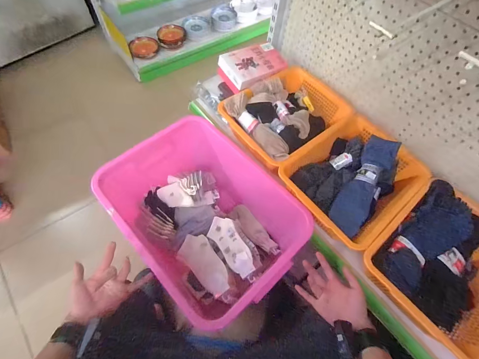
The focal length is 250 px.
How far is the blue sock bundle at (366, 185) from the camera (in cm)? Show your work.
Edge pixels: (394, 141), (344, 233)
True size: about 28.4 cm
Apparent size = sqrt((394 - 344)^2 + (233 - 141)^2) = 105 px
Distance = focal length * true size / apparent size = 250 * 28.4 / 105 = 67.6 cm
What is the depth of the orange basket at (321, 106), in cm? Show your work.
Edge pixels: (241, 144), (324, 83)
True size: about 33.7 cm
Apparent size = sqrt((324 - 241)^2 + (144 - 83)^2) = 103 px
Distance = focal length * true size / apparent size = 250 * 33.7 / 103 = 81.8 cm
